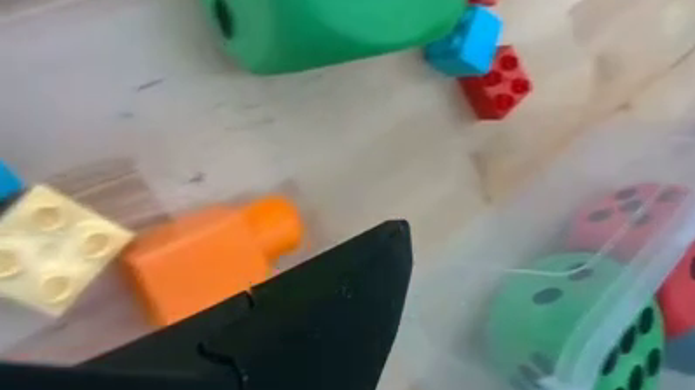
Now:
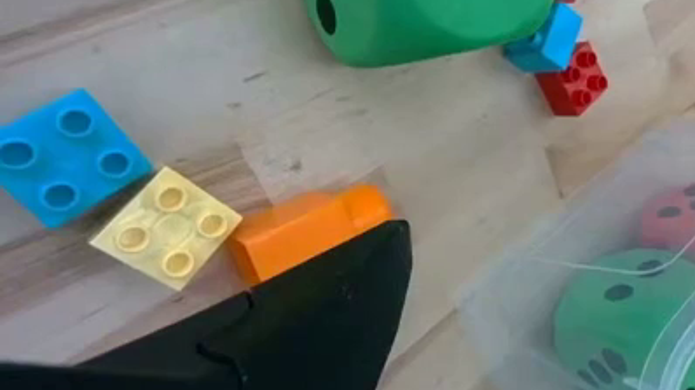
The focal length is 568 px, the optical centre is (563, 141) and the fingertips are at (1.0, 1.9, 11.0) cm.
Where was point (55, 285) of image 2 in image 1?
out of view
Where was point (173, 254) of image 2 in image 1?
[50, 278]
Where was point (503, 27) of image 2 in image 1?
[412, 31]
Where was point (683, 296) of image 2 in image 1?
[599, 296]
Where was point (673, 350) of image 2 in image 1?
[584, 348]
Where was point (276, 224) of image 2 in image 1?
[173, 241]
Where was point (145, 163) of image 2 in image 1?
[14, 181]
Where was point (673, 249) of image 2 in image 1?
[600, 251]
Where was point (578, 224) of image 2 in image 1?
[508, 229]
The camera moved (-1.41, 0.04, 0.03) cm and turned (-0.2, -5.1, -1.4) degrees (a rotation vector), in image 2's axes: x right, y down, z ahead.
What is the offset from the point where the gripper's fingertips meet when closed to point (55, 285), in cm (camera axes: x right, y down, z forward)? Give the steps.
Same point in image 1: out of view, so can't triangulate
Depth by eye: about 18.6 cm
Right of the camera: about -16.9 cm
Down from the camera: about 4.8 cm
Offset = (right, down, depth) - fingertips = (-16.9, 4.8, 18.6) - (1.0, 1.9, 11.0) = (-17.9, 2.9, 7.6) cm
If I closed now, would that point be between the fingertips? no
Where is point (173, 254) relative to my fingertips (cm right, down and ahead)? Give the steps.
Same point in image 1: (50, 278)
Lens distortion: small
Corrected for the turn = (50, 278) rotated by (0.2, 5.1, 1.4) degrees = (133, 255)
Shift in x = 133 - 173 = -40 px
Pixels from centre = 133 - 563 = -430 px
Depth = (focal length * move right - pixels from centre * move ahead) / shift = (568 * (-1.41) - (-430) * 0.03) / (-40) = (-800.88 - (-12.9)) / (-40) = -787.98 / (-40) = 19.7 cm
Right of the camera: about -13.7 cm
Down from the camera: about 4.0 cm
Offset = (right, down, depth) - fingertips = (-13.7, 4.0, 19.7) - (1.0, 1.9, 11.0) = (-14.7, 2.1, 8.7) cm
If I closed now, would that point be between the fingertips? no
